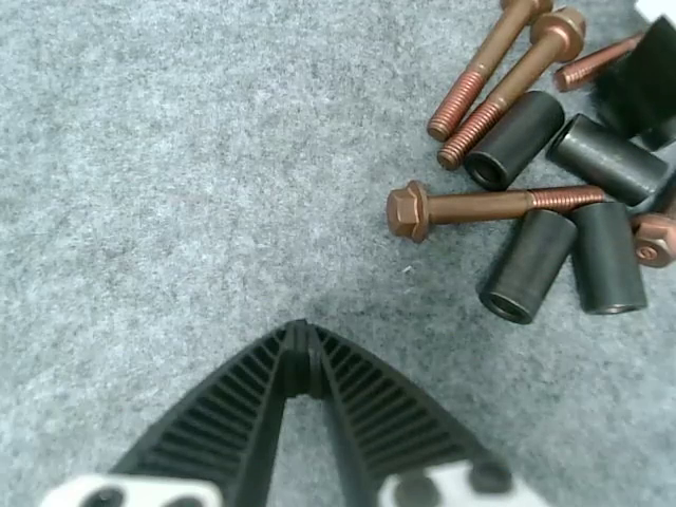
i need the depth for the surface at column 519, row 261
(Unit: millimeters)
148 mm.

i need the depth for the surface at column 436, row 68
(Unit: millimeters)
184 mm.

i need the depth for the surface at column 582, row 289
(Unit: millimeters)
156 mm.

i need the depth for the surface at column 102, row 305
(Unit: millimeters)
155 mm.

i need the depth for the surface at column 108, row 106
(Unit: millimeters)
176 mm.

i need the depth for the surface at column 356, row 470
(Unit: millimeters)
81 mm.

